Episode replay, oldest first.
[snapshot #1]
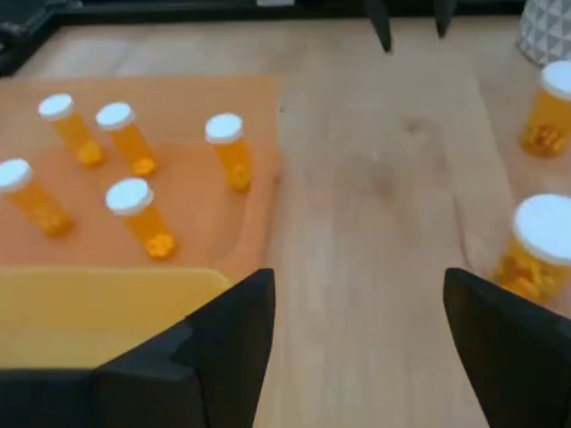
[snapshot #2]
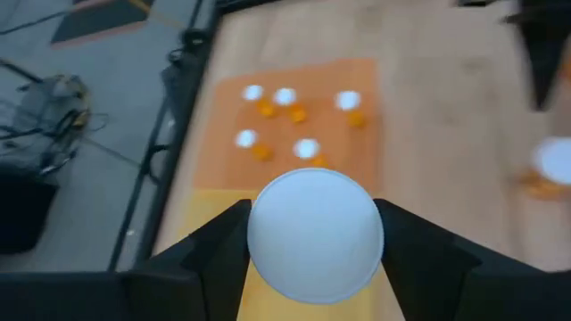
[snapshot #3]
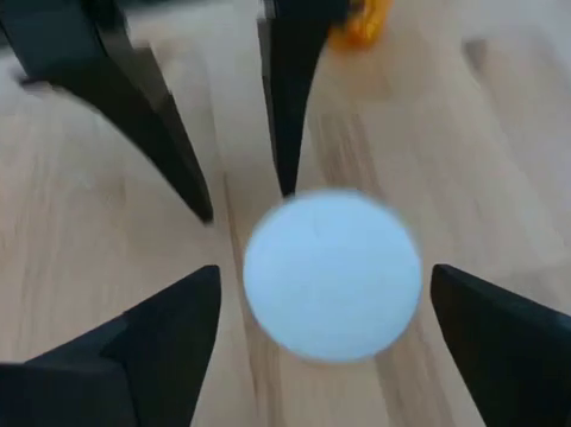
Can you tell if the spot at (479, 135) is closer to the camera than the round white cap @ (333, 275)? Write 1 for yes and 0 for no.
0
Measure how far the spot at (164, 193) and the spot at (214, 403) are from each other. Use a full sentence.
The vector from the spot at (164, 193) to the spot at (214, 403) has a length of 9.5 centimetres.
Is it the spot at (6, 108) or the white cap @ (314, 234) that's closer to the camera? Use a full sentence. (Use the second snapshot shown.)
Between the spot at (6, 108) and the white cap @ (314, 234), the one closer to the camera is the white cap @ (314, 234).
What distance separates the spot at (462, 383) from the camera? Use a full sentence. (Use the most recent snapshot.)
Measured from the camera, the spot at (462, 383) is 13.9 centimetres away.
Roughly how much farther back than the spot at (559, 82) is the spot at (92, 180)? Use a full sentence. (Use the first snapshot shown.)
The depth offset of the spot at (92, 180) relative to the spot at (559, 82) is 9.3 centimetres.
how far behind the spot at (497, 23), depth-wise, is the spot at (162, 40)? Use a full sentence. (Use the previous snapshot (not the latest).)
The camera's distance to the spot at (162, 40) is greater than its distance to the spot at (497, 23) by 190.9 centimetres.
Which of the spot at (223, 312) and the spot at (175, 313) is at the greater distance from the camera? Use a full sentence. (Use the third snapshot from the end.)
Between the spot at (223, 312) and the spot at (175, 313), the one lying at greater depth is the spot at (175, 313).
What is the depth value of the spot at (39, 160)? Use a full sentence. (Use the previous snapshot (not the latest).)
Along the camera's viewing axis, the spot at (39, 160) is 225.9 centimetres out.
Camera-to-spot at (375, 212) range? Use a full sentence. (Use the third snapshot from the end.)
The z-distance from the camera to the spot at (375, 212) is 30.1 centimetres.
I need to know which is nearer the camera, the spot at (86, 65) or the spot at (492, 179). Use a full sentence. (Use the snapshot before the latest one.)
In the depth comparison of the spot at (86, 65) and the spot at (492, 179), the closer one is the spot at (492, 179).
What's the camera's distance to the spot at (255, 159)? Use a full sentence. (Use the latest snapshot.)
The spot at (255, 159) is at a depth of 18.6 centimetres.
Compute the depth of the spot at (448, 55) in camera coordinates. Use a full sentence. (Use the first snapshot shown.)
The spot at (448, 55) is at a depth of 42.4 centimetres.
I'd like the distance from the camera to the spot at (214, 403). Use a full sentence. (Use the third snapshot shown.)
The depth at the spot at (214, 403) is 14.3 centimetres.
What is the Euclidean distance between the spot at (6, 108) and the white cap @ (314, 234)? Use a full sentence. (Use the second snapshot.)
A straight line from the spot at (6, 108) to the white cap @ (314, 234) would be 350.0 centimetres long.
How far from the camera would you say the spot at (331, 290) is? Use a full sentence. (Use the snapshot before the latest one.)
The image puts the spot at (331, 290) at a depth of 8.2 centimetres.
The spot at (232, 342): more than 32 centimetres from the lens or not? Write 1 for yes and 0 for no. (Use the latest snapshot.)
0
